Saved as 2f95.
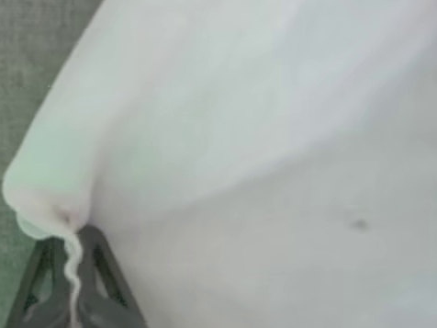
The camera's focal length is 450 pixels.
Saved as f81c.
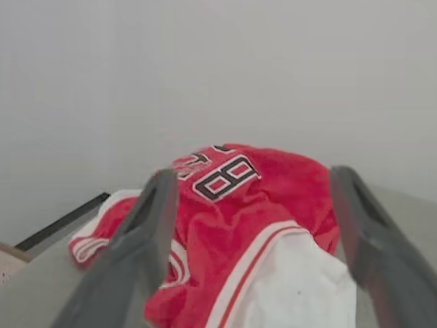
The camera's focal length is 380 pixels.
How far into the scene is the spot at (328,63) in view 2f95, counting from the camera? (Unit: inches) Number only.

4.2

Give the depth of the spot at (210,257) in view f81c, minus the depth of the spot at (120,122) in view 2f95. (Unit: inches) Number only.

8.3

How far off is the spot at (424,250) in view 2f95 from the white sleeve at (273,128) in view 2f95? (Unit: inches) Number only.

2.3

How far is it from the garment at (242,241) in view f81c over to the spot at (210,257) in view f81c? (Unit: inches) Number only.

1.3

